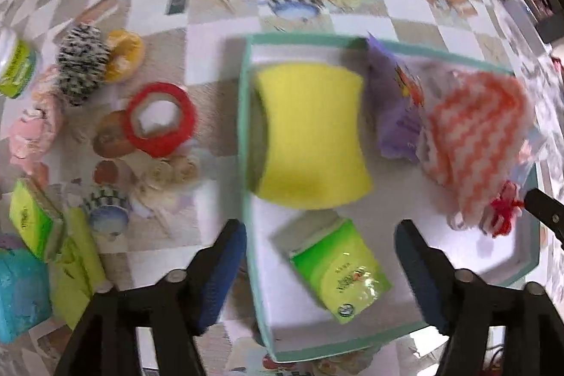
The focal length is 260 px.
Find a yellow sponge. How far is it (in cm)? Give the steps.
Pixel: (315, 167)
Edges: (314, 63), (314, 209)
Apparent size = 209 - 63 = 146 px
Real size ≈ 9.7 cm
Depth = focal length * real size / apparent size = 260 * 9.7 / 146 = 17.3 cm
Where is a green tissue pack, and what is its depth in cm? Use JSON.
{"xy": [337, 264], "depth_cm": 16.0}
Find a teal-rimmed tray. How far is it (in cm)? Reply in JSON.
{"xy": [298, 330], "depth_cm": 16.8}
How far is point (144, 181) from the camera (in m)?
0.165
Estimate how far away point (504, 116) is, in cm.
17.0
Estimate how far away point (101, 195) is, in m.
0.154
